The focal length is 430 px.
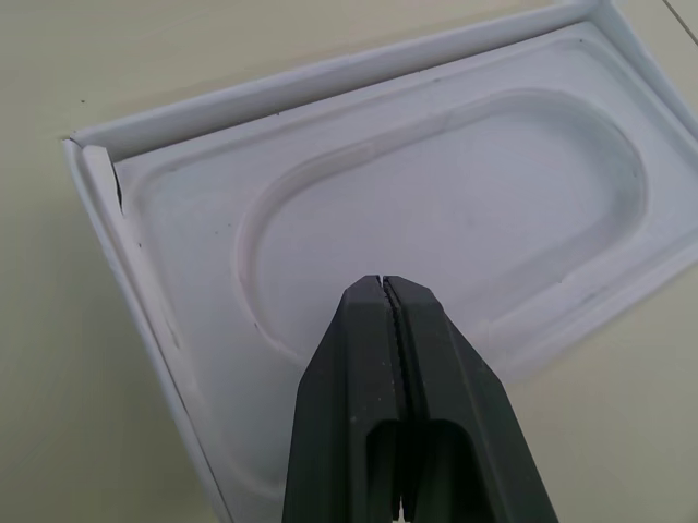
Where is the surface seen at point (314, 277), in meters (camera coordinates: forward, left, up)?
(0.102, 0.007, -0.004)

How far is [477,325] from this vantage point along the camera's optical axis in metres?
0.106

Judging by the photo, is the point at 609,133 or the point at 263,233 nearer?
the point at 263,233

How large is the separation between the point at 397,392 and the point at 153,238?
0.068 meters

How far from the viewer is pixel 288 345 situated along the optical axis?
9.3 centimetres

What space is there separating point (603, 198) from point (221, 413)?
0.410ft

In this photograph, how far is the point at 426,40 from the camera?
0.141 metres

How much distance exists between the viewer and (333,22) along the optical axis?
14.5 centimetres

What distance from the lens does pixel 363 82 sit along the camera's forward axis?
0.130 meters

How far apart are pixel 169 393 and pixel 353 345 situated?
44 millimetres

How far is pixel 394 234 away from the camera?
0.112 meters

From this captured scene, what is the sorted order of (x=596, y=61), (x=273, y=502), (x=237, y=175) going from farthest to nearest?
(x=596, y=61) > (x=237, y=175) > (x=273, y=502)

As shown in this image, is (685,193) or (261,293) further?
(685,193)

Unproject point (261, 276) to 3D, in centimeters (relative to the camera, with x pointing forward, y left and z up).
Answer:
(9.9, 1.9, -0.4)

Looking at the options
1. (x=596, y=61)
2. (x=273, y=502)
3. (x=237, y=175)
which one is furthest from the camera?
(x=596, y=61)

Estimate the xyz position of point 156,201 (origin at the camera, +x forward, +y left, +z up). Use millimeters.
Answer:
(102, 44, 14)

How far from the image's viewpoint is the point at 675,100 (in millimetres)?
147

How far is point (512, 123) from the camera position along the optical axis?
13.4 cm

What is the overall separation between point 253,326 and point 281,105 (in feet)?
0.212

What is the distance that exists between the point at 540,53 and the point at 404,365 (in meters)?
0.128

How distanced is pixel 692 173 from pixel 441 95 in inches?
3.50

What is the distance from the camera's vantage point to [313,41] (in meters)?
0.140
